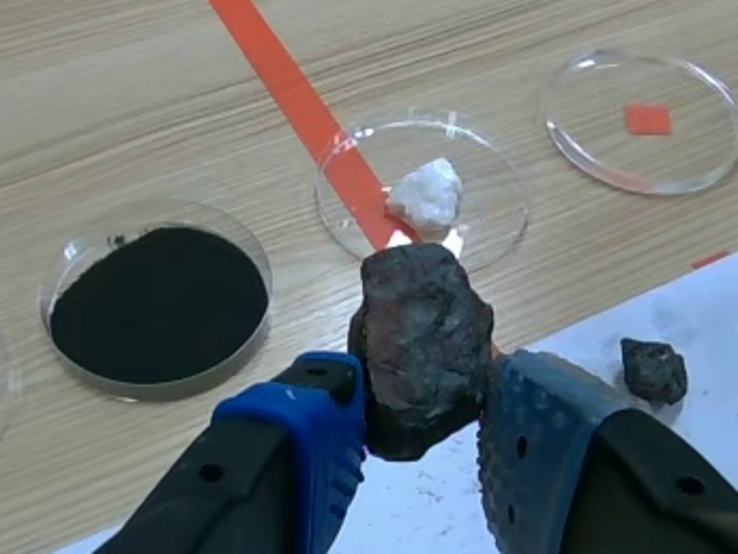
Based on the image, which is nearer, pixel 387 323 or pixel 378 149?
pixel 387 323

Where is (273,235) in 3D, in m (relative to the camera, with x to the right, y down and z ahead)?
(-0.040, -0.017, 0.352)

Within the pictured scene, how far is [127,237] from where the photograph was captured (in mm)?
344

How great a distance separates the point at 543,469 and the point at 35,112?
0.337 m

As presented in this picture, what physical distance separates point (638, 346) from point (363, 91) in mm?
181

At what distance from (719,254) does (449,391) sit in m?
0.271

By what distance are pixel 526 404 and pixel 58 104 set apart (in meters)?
0.330

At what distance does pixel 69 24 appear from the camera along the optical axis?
16.80 inches

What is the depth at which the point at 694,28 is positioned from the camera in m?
0.457

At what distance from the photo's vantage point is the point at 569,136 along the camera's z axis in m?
0.399

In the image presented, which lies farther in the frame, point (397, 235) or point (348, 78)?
point (348, 78)

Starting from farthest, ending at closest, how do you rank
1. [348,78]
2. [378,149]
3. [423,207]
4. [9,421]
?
[348,78] > [378,149] > [423,207] > [9,421]

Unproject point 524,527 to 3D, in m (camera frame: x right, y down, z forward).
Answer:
(0.023, 0.037, 0.124)

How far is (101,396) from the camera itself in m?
0.299

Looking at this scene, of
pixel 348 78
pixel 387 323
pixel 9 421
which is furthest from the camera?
pixel 348 78

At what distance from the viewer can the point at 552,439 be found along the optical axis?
11.5cm

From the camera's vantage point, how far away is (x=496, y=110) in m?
0.409

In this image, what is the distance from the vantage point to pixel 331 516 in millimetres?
130

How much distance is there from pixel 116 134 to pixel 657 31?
10.86 inches

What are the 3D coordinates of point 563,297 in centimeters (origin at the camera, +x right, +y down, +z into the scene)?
(7.7, 0.9, 34.3)

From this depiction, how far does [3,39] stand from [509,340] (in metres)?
0.284

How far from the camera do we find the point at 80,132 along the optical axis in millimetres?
381

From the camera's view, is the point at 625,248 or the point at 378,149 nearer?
the point at 625,248
